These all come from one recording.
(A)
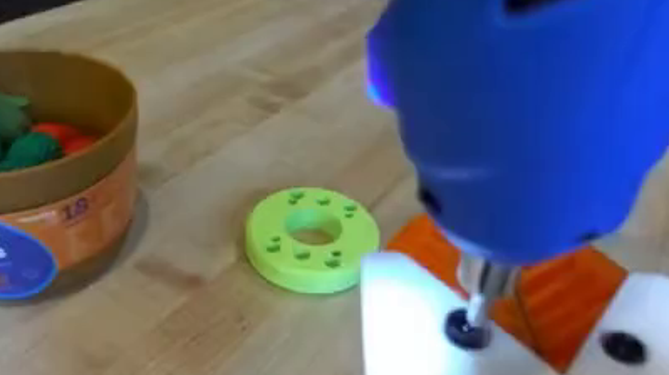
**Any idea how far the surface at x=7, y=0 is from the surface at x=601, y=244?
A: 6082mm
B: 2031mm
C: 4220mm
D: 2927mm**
D

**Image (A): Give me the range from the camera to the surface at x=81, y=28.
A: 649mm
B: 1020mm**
A

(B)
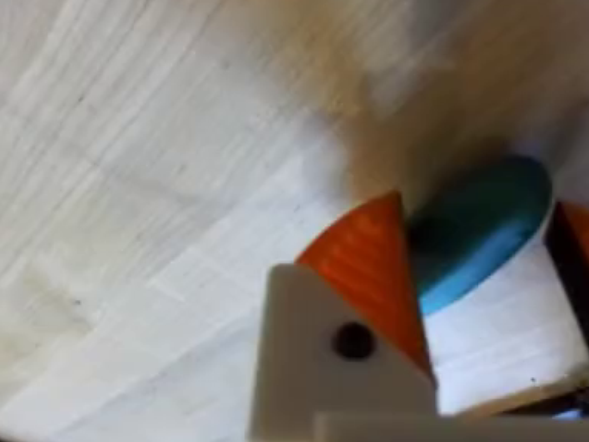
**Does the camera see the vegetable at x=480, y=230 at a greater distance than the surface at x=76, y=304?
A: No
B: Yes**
A

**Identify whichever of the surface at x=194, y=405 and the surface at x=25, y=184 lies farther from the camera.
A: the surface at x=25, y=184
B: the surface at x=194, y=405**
B

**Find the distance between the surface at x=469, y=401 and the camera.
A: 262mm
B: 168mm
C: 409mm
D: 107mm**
A

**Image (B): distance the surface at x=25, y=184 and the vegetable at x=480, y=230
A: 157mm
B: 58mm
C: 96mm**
A

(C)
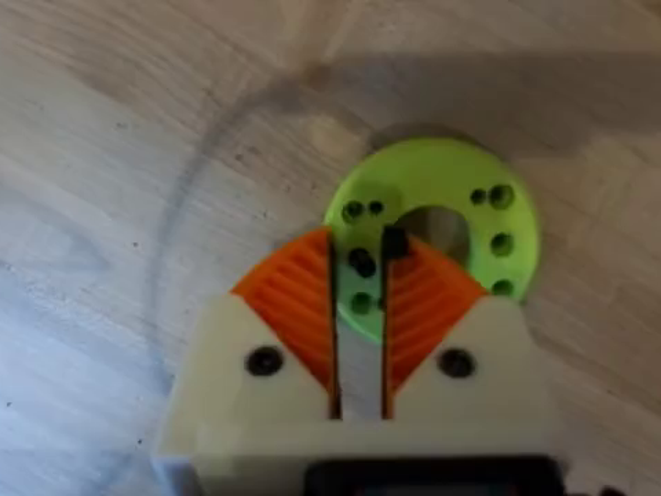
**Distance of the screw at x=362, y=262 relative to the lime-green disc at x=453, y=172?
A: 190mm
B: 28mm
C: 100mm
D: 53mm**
D

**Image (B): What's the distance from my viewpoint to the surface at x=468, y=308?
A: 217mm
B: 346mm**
A

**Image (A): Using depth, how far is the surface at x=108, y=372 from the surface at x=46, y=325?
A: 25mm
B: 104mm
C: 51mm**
C

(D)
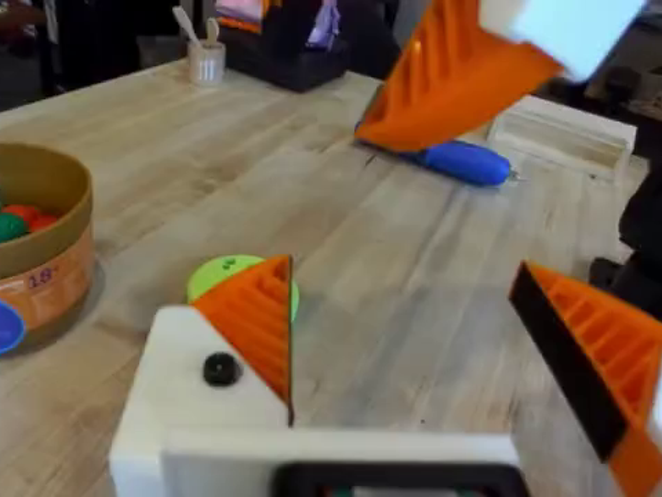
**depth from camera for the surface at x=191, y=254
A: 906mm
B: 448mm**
B

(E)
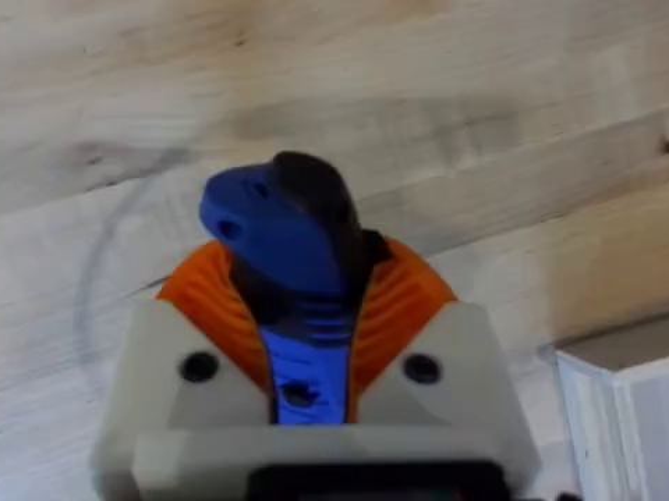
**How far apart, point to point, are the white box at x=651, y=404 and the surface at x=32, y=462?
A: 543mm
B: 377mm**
B

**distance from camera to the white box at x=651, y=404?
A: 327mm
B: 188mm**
A

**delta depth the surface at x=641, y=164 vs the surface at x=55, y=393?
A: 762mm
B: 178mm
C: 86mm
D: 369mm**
C

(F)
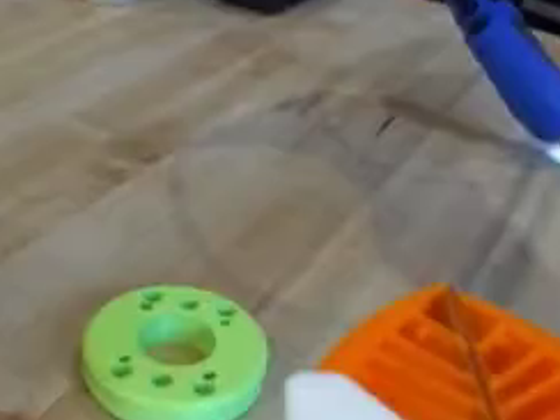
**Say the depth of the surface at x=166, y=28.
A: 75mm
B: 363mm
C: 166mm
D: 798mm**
D

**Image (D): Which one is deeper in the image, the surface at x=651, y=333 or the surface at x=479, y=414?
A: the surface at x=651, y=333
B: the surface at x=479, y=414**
B

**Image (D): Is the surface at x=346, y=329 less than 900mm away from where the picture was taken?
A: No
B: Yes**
B

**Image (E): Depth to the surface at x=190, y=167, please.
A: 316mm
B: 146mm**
A

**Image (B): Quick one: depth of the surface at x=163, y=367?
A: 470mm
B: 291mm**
B

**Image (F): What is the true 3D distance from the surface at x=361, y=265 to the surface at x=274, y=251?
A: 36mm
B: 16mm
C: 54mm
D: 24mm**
C

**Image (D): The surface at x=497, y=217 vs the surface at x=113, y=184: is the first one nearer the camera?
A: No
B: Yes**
A

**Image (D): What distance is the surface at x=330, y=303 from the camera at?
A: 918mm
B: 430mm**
B

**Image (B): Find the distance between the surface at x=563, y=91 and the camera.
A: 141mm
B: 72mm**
A

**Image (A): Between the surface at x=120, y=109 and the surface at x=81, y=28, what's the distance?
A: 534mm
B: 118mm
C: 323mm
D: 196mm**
C

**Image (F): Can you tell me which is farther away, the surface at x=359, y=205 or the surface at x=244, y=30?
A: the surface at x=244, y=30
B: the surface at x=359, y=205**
A

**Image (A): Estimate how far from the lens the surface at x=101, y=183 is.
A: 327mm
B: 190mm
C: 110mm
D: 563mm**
A

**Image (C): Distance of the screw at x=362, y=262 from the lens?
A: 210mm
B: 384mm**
A

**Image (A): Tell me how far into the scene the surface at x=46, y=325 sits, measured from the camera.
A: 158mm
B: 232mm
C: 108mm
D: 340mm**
D

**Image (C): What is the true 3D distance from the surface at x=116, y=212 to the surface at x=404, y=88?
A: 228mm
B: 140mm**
B

